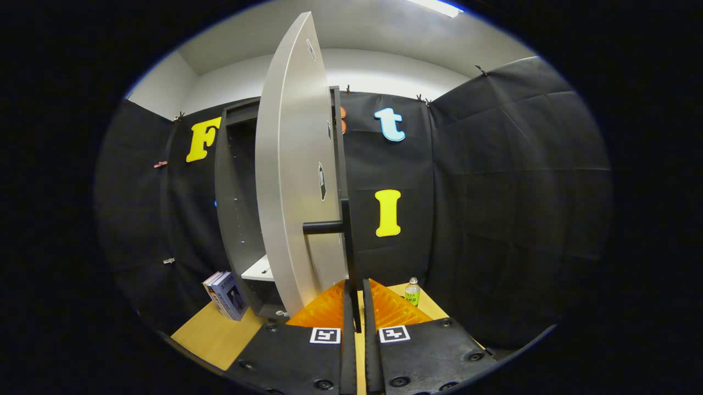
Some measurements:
> Along the viewing direction, how far away is the white shelf at (259, 270)?
472 mm.
> What depth would a depth sensor at the camera report for the shoe cabinet at (236, 208)?
477 mm.
> Compare the depth of the spot at pixel (478, 207) and the spot at pixel (449, 226); which is closer to the camera?
The spot at pixel (478, 207).
